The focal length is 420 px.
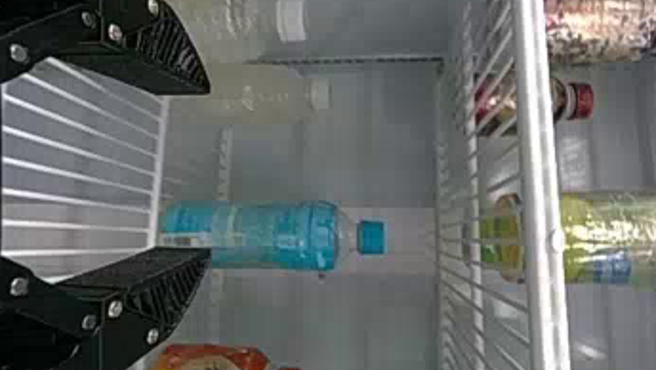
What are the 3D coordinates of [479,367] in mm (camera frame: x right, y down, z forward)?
(121, 145, 329)

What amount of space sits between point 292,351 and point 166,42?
0.45m

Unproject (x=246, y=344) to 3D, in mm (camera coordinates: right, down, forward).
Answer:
(-101, 201, 535)

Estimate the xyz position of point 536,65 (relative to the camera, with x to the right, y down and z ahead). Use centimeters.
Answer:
(9.9, -5.7, 19.0)

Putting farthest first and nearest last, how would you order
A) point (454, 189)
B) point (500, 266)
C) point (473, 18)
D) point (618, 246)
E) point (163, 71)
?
point (454, 189)
point (473, 18)
point (500, 266)
point (618, 246)
point (163, 71)

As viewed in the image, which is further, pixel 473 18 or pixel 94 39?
pixel 473 18

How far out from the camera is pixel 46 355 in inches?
4.34

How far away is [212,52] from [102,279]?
0.605 feet

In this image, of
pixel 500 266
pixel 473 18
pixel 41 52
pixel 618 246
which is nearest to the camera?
pixel 41 52

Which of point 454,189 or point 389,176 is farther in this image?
point 389,176

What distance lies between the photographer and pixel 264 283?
540 millimetres

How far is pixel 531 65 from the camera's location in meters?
0.19

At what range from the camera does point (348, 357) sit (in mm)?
519

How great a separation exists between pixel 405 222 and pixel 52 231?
0.37 meters

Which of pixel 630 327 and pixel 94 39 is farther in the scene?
pixel 630 327

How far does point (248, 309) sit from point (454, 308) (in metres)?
0.26

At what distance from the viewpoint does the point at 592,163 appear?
0.52 meters

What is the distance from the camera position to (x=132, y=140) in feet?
1.17

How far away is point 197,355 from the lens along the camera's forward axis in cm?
38.0

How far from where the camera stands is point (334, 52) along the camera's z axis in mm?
519

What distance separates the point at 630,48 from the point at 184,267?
283 mm

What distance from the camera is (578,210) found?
9.11 inches

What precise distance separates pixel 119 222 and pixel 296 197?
24.2 centimetres
